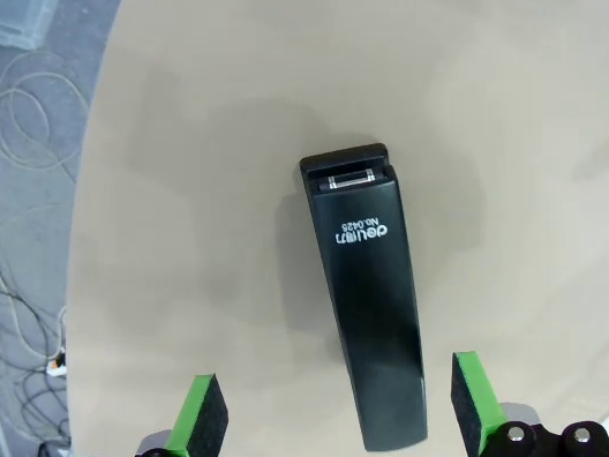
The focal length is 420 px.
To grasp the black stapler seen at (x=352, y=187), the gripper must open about 2.7 centimeters.
